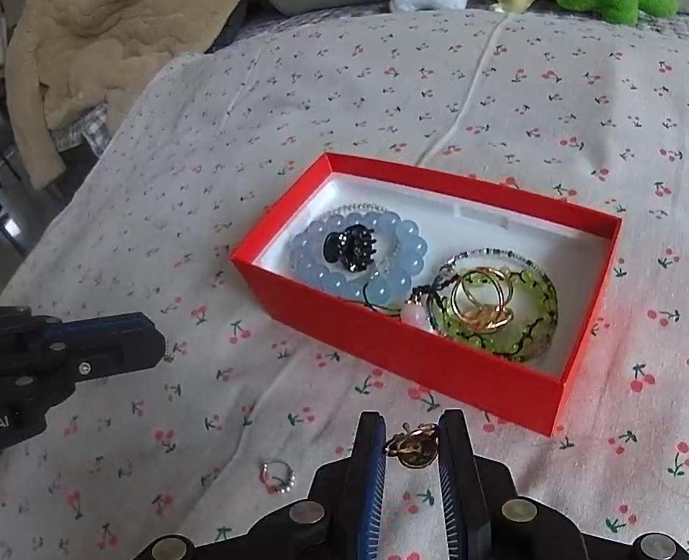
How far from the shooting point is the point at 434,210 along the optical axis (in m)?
0.242

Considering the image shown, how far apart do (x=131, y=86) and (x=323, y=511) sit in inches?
36.07

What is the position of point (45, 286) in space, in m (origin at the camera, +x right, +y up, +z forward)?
(-0.323, -0.001, 0.411)

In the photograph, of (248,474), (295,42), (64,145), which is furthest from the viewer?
(64,145)

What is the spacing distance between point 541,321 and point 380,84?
1.045 ft

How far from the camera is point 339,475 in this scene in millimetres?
88

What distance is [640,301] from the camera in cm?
20.6

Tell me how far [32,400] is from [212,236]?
24.0 cm

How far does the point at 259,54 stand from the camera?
53.5 centimetres

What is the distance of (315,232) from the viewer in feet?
0.834

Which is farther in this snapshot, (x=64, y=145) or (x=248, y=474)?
(x=64, y=145)

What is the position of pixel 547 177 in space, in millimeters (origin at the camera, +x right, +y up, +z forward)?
(131, 69, 272)

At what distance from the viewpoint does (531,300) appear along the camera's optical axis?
19.1cm

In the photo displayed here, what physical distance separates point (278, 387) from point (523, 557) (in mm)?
188

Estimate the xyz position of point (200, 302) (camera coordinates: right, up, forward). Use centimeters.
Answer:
(-9.8, -1.4, 29.7)

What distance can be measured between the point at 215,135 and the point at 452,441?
484 mm

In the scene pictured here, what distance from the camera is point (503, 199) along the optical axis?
218 millimetres

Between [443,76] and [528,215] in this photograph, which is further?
[443,76]

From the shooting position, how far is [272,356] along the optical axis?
25.5cm

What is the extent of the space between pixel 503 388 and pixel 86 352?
6.54 inches

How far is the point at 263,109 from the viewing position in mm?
487

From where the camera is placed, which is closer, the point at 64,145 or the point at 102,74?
the point at 102,74

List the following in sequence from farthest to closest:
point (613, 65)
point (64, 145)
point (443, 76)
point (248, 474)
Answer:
point (64, 145)
point (443, 76)
point (613, 65)
point (248, 474)
